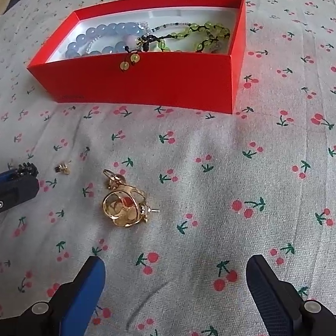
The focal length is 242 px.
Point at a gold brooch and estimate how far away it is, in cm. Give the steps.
Location: (124, 208)
Edge pixels: (105, 215), (134, 187)
Apparent size = √((134 − 105)² + (215 − 187)²) = 40 px
Actual size ≈ 2.5 cm
Distance = focal length × actual size / apparent size = 242 × 2.5 / 40 = 15.1 cm
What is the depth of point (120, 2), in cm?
17.2
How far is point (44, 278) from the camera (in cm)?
14.2
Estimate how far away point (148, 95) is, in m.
0.174
